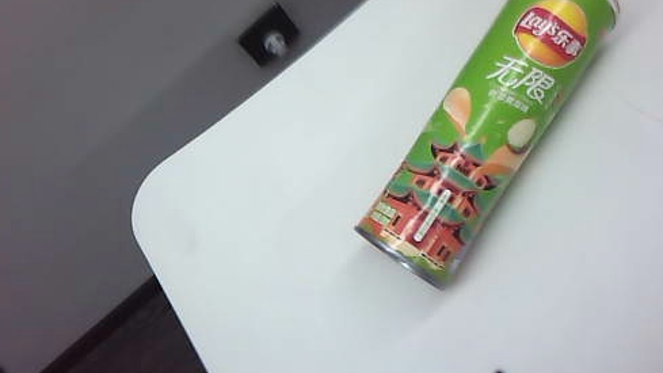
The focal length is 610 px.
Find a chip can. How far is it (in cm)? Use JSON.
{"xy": [517, 79], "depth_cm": 36.8}
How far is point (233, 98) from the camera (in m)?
1.05
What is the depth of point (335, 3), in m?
1.03
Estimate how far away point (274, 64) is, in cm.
104.3
